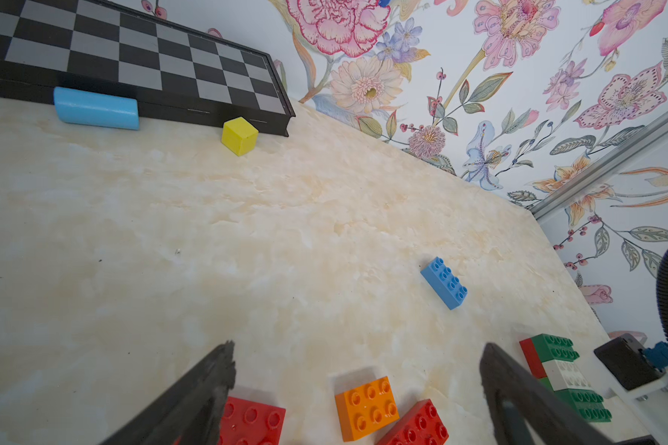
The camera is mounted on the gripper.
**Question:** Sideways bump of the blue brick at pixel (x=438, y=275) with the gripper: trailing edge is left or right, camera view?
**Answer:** left

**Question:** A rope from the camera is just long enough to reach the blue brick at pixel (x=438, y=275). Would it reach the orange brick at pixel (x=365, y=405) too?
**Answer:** yes

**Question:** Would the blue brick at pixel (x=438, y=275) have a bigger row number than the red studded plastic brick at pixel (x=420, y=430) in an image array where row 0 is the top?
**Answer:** no

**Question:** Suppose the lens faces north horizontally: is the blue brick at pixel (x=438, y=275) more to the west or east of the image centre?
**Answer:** east

